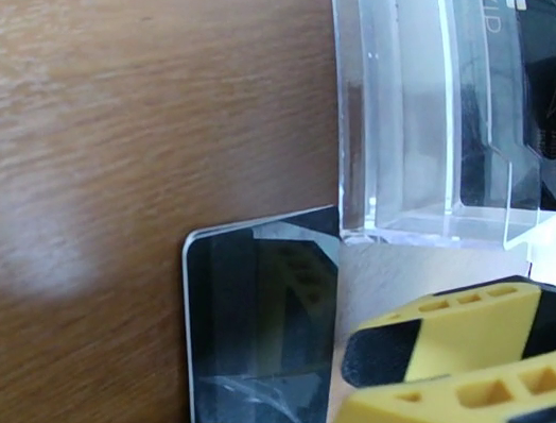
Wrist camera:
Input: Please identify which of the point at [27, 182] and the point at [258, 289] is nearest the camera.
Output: the point at [27, 182]
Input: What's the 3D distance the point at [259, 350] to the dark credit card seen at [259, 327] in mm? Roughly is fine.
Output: 6 mm
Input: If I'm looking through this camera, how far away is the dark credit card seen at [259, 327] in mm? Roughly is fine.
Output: 99 mm
